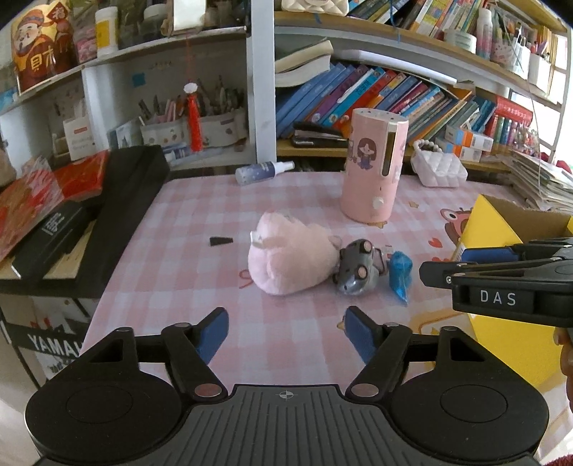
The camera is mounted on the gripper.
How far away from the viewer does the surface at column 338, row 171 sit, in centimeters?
58 cm
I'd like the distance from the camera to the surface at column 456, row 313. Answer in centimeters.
27 cm
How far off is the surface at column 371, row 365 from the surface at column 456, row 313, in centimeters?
27 cm
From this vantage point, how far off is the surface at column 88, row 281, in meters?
0.29 m
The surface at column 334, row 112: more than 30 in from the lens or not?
No
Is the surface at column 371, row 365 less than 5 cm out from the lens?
No
